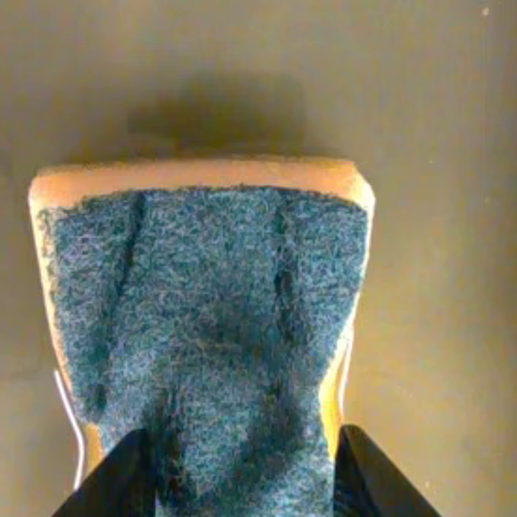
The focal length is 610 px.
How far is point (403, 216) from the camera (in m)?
0.117
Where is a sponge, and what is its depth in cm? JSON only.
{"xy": [203, 253], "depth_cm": 9.0}
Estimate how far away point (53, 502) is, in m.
0.125
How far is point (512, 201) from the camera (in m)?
0.117
